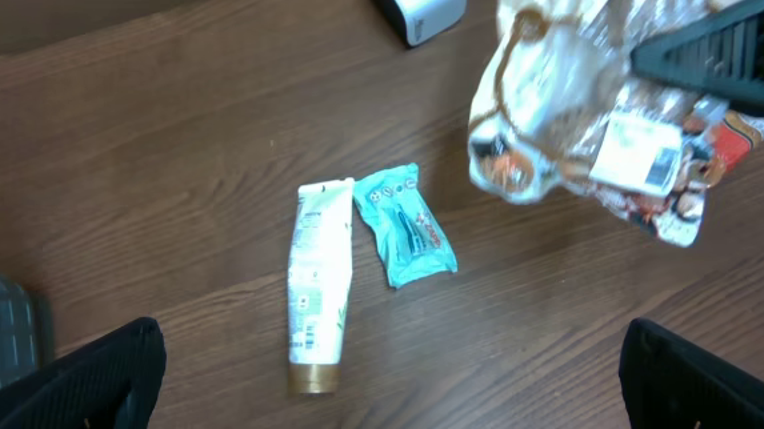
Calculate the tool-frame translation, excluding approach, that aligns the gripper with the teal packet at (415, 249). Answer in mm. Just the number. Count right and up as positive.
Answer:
[+31, -183]
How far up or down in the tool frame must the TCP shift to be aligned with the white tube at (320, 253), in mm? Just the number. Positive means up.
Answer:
-183
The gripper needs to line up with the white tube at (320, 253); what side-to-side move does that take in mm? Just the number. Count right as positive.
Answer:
-67
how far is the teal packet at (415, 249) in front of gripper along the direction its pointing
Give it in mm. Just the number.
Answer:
310
